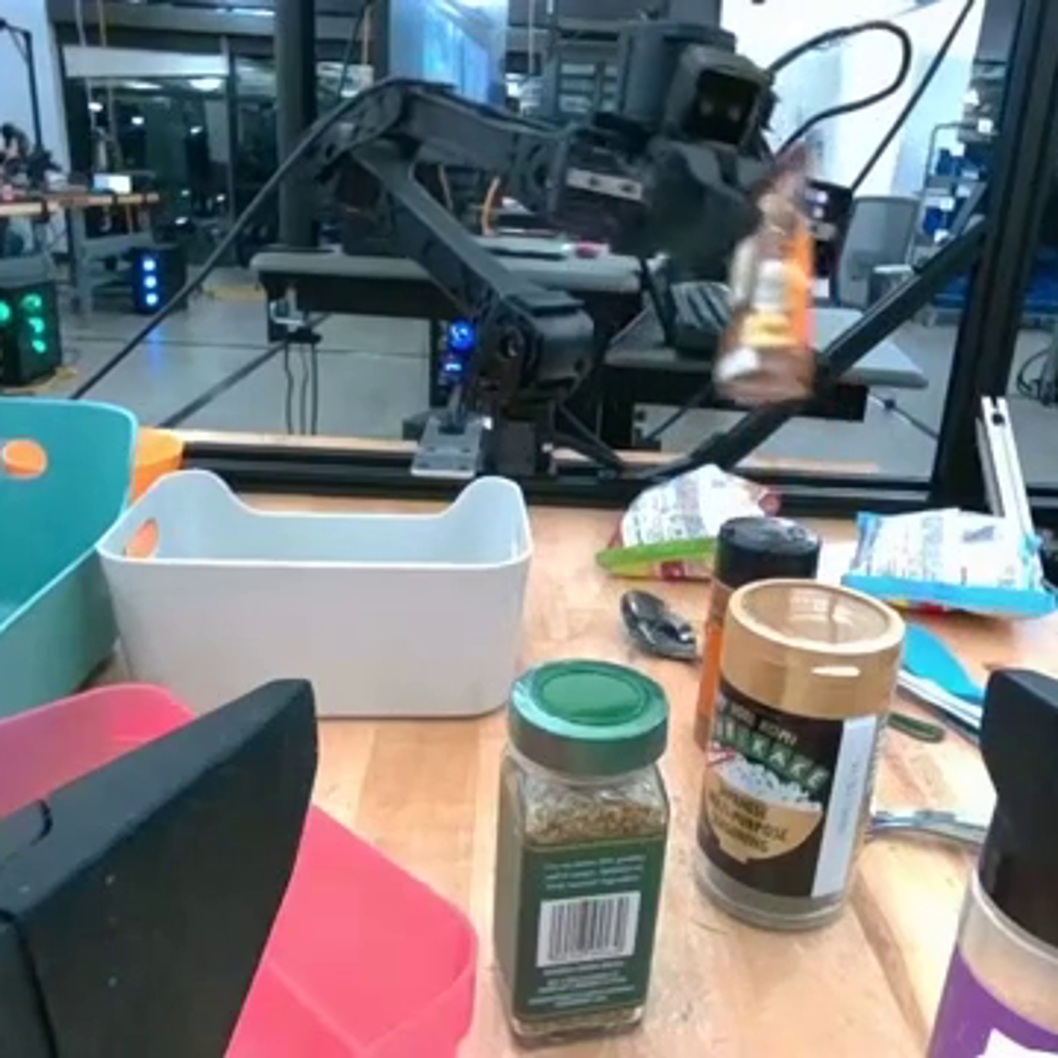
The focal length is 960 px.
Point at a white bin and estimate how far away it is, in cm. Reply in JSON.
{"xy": [365, 603], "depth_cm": 42.4}
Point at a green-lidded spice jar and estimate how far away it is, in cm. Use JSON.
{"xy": [589, 715], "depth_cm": 25.2}
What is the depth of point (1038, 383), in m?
4.873
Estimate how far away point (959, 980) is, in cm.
23.5
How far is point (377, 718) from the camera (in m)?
0.445
